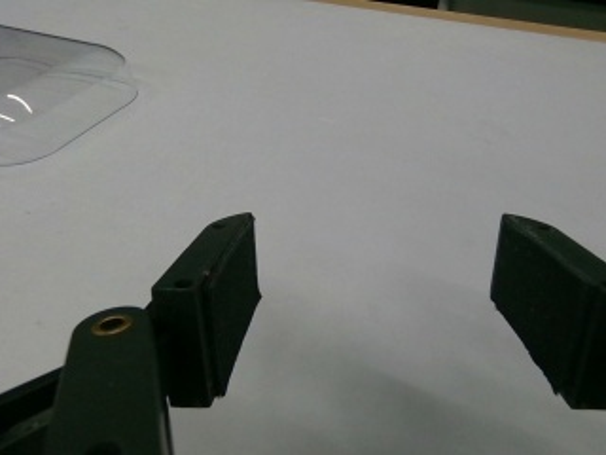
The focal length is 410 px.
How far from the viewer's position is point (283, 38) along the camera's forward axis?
31.3 cm

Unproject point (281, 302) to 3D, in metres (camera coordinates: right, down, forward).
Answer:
(-0.007, 0.026, 0.147)

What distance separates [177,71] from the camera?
11.00 inches

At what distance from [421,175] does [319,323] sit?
0.305 ft

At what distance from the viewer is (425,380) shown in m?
0.123

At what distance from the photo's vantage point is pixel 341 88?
0.840ft

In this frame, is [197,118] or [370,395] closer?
[370,395]

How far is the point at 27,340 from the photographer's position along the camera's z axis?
14.2 centimetres

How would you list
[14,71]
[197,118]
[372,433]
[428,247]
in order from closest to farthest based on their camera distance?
[372,433] < [428,247] < [197,118] < [14,71]

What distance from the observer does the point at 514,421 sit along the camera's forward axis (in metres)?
0.113

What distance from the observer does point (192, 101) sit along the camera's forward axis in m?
0.250

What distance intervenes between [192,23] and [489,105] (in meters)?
0.243

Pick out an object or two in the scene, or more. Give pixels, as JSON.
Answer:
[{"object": "clear lid", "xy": [16, 93]}]

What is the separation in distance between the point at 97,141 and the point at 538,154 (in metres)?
0.228

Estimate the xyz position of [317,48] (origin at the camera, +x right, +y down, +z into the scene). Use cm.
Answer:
(1.1, -13.1, 30.1)

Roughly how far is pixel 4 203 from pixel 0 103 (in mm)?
100

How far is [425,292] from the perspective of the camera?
0.146 m

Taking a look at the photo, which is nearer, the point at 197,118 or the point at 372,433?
the point at 372,433
